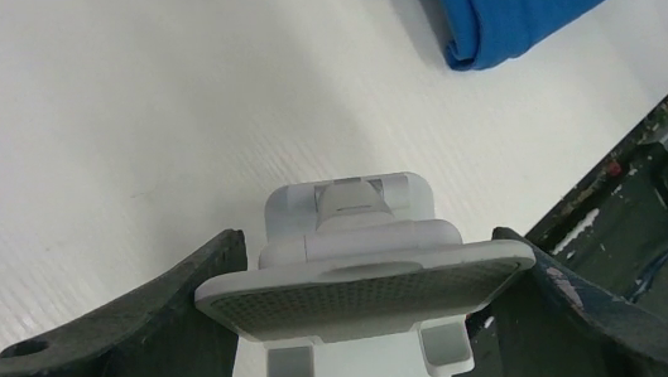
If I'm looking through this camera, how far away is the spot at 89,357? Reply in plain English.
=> I'd estimate 7.1 cm.
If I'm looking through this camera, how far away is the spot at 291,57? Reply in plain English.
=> I'd estimate 28.4 cm.
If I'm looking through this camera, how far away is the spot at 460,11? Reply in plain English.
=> I'd estimate 27.9 cm.
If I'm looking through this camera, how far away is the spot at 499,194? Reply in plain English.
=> I'd estimate 31.8 cm.
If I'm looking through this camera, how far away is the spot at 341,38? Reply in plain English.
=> I'd estimate 29.4 cm.
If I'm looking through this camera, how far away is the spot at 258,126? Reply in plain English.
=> I'd estimate 27.6 cm.
